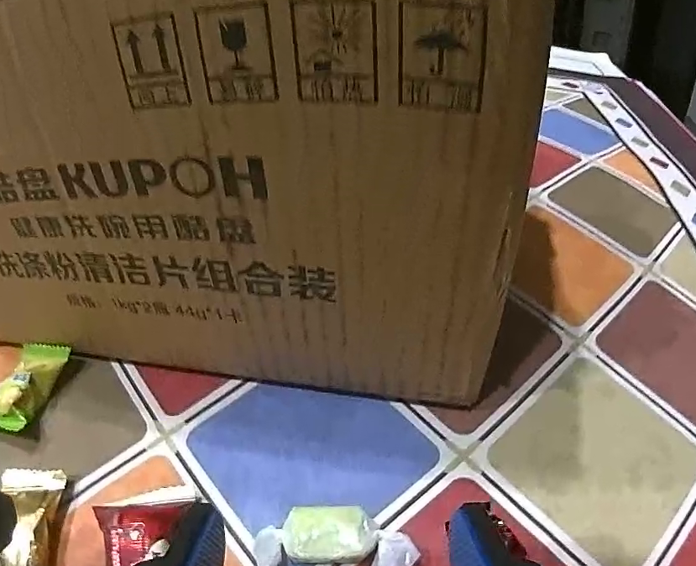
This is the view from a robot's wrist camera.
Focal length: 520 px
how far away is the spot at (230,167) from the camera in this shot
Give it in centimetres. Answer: about 12.3 cm
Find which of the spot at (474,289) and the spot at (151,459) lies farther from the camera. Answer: the spot at (151,459)
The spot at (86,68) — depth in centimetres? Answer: about 10.8 cm
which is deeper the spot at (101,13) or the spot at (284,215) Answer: the spot at (284,215)
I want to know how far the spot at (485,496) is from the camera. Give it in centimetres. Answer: about 15.1 cm
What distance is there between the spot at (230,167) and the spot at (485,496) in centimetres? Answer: about 12.3 cm
